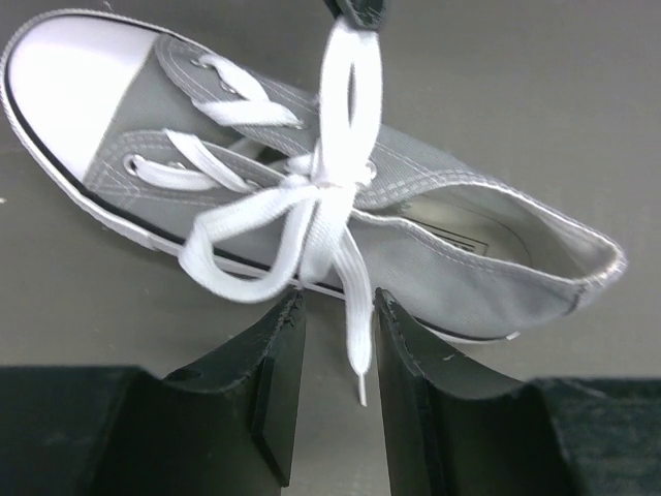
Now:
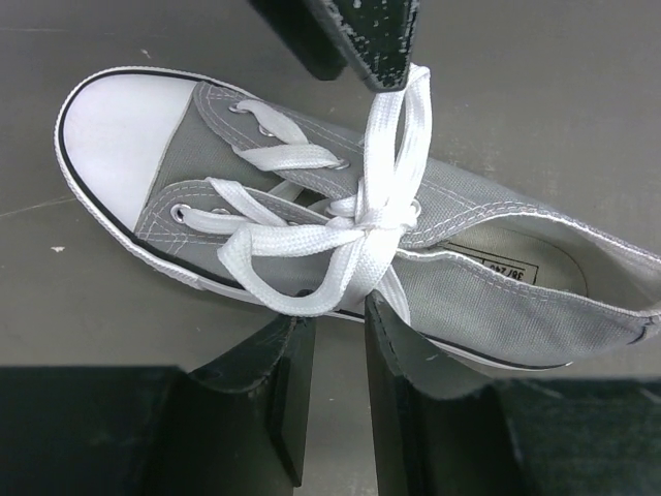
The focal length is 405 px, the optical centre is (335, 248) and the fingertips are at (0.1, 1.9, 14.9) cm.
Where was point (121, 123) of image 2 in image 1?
[75, 67]
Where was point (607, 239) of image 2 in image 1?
[549, 211]
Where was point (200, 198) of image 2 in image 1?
[156, 151]
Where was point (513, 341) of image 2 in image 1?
[460, 312]
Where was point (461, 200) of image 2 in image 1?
[414, 166]
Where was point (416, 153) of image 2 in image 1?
[369, 114]
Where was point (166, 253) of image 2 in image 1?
[117, 207]
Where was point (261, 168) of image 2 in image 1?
[220, 123]
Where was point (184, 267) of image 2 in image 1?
[134, 222]
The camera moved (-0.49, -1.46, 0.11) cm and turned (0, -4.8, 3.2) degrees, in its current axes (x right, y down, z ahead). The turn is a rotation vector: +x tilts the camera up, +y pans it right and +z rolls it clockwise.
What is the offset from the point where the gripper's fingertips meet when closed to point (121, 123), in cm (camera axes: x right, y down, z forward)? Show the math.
Match in image 1: (75, 67)
Lens distortion: small
Corrected for the turn = (75, 67) rotated by (0, 4.8, -3.2) degrees = (112, 89)
Parallax in y = 89 - 123 = -34 px
Pixels from centre = 89 - 248 = -159 px
Depth = (focal length * move down - pixels from centre * move ahead) / parallax = (405 * (-1.46) - (-159) * 0.11) / (-34) = (-591.3 - (-17.49)) / (-34) = -573.81 / (-34) = 16.9 cm
Right of the camera ~ -9.1 cm
Down from the camera ~ -5.3 cm
Offset = (right, down, depth) - fingertips = (-9.1, -5.3, 16.9) - (0.1, 1.9, 14.9) = (-9.2, -7.2, 2.0) cm
Between the fingers? no
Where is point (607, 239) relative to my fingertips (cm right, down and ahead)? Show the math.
Match in image 1: (549, 211)
Lens distortion: small
Corrected for the turn = (549, 211) rotated by (0, 4.8, -3.2) degrees = (592, 196)
Parallax in y = 196 - 239 = -43 px
Pixels from centre = 196 - 248 = -52 px
Depth = (focal length * move down - pixels from centre * move ahead) / parallax = (405 * (-1.46) - (-52) * 0.11) / (-43) = (-591.3 - (-5.72)) / (-43) = -585.58 / (-43) = 13.6 cm
Right of the camera ~ 9.3 cm
Down from the camera ~ -0.3 cm
Offset = (right, down, depth) - fingertips = (9.3, -0.3, 13.6) - (0.1, 1.9, 14.9) = (9.2, -2.2, -1.3) cm
Between the fingers? no
